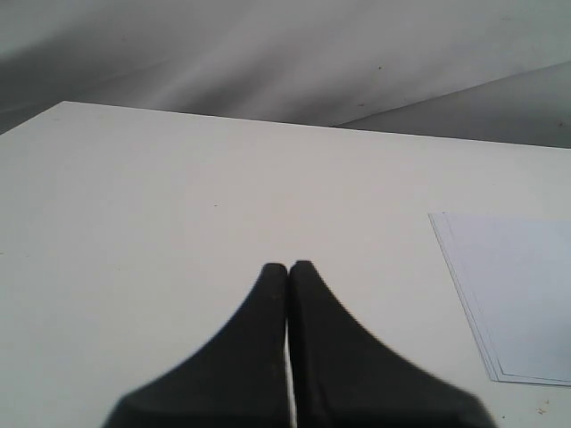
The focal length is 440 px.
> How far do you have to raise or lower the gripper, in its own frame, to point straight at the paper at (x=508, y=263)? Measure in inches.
It's 5.5 inches down.
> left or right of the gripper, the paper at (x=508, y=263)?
I'm going with right.
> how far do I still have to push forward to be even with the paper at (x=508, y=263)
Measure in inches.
About 10.8 inches along the axis.
